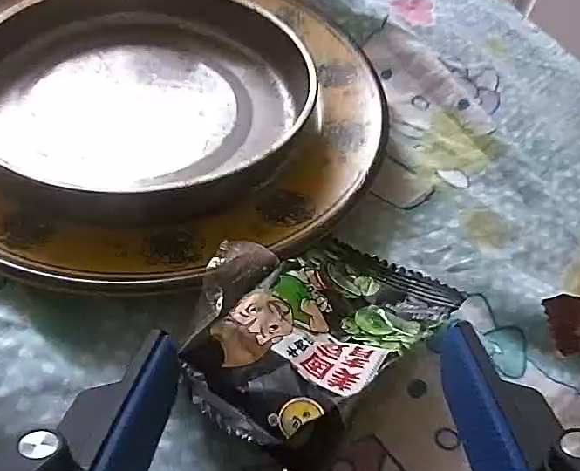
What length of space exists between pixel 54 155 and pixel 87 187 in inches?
1.83

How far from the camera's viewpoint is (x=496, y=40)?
0.974 feet

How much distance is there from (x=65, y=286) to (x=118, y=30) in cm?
13.9

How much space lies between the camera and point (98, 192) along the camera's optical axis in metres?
0.143

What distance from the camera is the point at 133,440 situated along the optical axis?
87 mm

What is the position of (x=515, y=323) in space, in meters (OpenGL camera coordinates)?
(0.079, -0.031, -0.176)

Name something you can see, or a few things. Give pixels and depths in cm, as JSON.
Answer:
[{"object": "dull metal dish", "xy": [130, 112], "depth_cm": 19.9}, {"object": "wider brass-coloured plate", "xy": [357, 146], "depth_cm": 19.5}]

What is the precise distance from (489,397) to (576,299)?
94 millimetres

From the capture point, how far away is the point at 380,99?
0.215 m

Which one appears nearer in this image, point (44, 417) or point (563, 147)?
point (44, 417)

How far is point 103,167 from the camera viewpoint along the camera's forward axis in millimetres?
179

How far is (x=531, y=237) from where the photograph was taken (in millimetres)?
203

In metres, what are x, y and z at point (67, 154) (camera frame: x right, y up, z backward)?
(-0.080, 0.028, -0.180)

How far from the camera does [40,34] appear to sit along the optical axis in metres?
0.208

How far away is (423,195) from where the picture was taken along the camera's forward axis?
0.658 ft

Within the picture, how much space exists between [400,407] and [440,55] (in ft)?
0.631

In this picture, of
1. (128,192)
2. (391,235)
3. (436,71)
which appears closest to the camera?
(128,192)

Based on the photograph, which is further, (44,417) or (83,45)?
(83,45)
